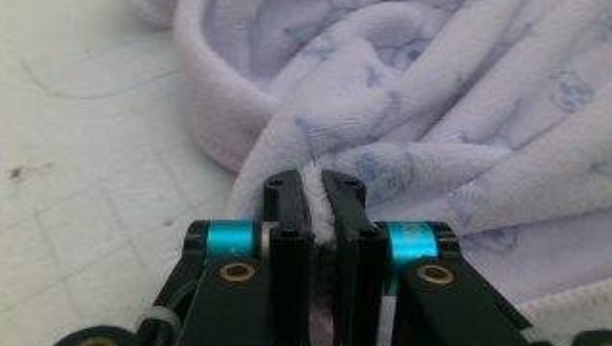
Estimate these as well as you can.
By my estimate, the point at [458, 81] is five inches from the camera.
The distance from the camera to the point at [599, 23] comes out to six inches.
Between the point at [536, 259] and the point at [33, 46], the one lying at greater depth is the point at [33, 46].
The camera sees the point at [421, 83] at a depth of five inches.
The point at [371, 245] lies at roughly three inches from the camera.
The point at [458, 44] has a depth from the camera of five inches.
